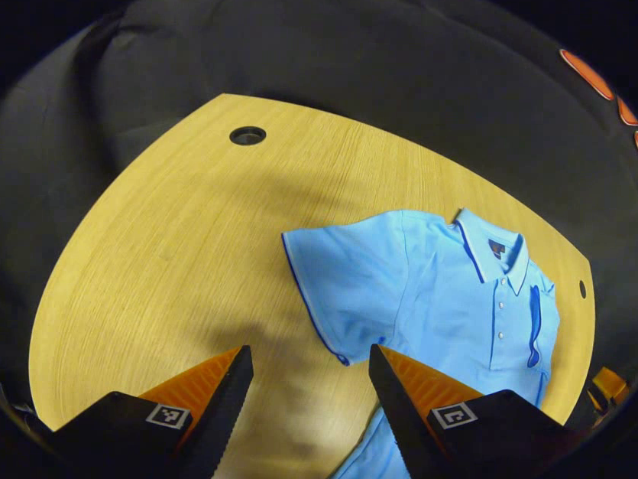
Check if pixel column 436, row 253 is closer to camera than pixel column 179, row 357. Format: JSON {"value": false}
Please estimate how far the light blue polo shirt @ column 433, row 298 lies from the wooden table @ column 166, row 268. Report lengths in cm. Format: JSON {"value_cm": 30}
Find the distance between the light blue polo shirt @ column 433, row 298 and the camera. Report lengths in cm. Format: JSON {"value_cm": 25}
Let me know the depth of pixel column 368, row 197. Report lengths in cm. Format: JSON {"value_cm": 32}
